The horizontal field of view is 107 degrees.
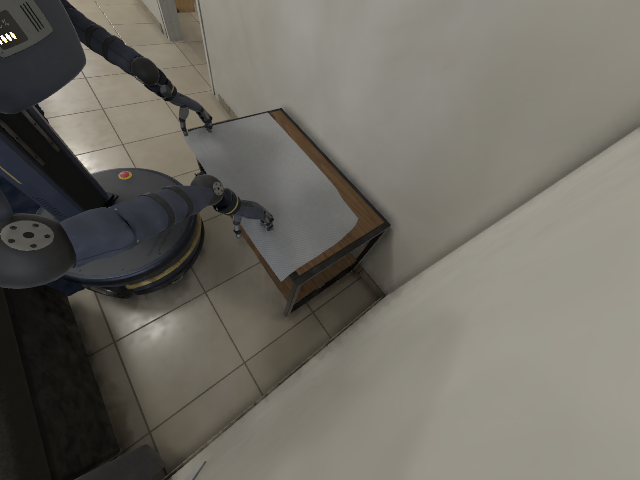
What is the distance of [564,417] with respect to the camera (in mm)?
67

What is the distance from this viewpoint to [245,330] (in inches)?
41.24

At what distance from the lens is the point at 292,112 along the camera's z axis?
111.9 centimetres

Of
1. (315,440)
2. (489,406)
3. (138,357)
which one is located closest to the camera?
(489,406)

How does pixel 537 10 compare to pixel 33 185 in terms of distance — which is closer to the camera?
pixel 537 10

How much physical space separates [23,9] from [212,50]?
134.4cm

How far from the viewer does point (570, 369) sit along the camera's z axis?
0.262 feet

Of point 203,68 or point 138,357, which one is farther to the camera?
point 203,68

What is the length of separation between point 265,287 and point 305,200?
1.681 feet

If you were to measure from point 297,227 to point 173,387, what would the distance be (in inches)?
30.46

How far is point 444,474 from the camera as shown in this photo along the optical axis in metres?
0.078

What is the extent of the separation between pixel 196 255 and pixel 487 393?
1155mm

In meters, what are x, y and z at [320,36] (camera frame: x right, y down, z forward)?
(0.002, -0.687, 0.802)

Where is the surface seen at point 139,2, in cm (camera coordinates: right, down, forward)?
(-167.4, -220.2, 220.1)

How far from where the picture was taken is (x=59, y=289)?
3.203 ft

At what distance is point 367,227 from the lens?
887 millimetres

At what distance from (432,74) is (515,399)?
0.721 metres

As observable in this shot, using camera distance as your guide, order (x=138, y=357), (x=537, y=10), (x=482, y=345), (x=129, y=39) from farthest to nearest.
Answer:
(x=129, y=39) → (x=138, y=357) → (x=537, y=10) → (x=482, y=345)

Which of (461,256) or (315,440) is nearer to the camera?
(315,440)

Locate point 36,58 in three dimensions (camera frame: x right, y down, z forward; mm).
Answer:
(-523, -335, 438)

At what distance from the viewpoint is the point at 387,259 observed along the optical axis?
1.056 metres

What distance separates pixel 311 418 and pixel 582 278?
245 mm

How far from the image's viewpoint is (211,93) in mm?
1809
